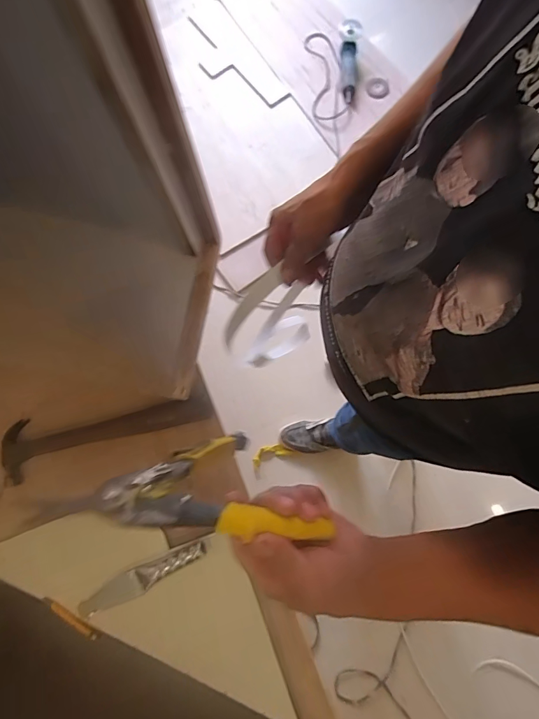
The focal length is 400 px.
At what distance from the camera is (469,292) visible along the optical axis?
24.1cm

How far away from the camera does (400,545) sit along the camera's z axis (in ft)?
1.218

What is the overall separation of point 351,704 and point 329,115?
2047 millimetres

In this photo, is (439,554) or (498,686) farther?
(498,686)

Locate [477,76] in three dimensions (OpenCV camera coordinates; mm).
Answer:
(123, -167, 236)

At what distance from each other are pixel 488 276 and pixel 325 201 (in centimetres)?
23.5

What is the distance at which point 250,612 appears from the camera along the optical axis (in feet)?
1.755

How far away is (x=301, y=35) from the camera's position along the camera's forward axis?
1.825 metres

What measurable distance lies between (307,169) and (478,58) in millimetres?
1660

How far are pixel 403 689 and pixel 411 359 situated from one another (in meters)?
1.442

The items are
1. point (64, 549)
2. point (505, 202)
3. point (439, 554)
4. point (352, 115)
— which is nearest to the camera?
point (505, 202)

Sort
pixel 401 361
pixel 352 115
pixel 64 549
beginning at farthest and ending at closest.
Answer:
pixel 352 115 > pixel 64 549 > pixel 401 361

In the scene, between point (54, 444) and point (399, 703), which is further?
point (399, 703)

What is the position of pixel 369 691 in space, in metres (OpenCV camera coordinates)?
(0.304, 1.008, 1.211)

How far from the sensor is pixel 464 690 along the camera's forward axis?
4.314 ft

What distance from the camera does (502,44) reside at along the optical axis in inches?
8.71

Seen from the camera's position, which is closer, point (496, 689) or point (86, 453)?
point (86, 453)

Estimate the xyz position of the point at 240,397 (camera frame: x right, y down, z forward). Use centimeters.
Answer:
(-9.8, 12.8, 135.1)

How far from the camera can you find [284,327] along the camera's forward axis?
89.3 cm

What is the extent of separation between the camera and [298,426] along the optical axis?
4.375 ft

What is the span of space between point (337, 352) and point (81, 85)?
325 mm

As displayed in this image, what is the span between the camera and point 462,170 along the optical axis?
0.821 ft

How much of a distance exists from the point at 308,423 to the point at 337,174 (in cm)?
101.7
